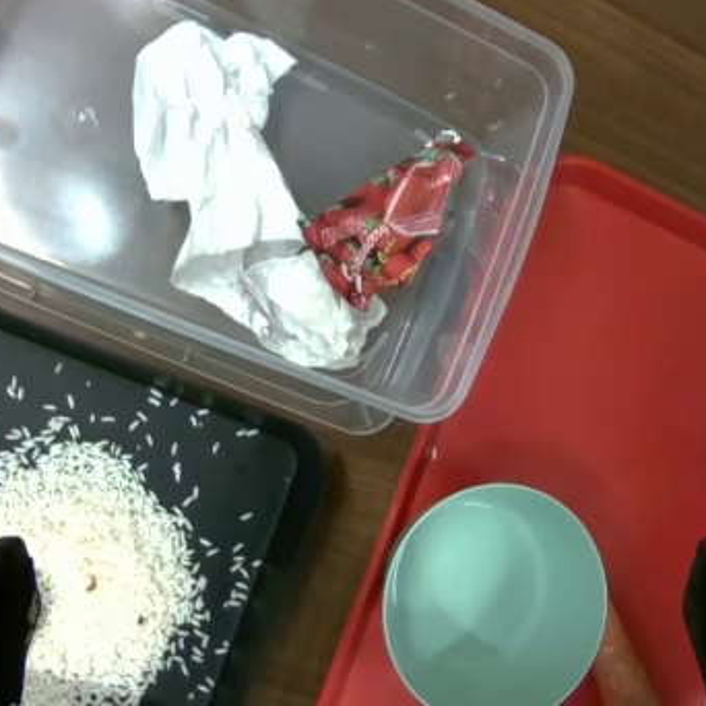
Question: From the camera's view, which of right or left makes the statement 'the red wrapper lies to the ___ of the white tissue' true?
A: left
B: right
Answer: B

Question: For a person standing where the camera is and facing the same way, which hand, right or left, is nearer to the white tissue?
A: left
B: right
Answer: A

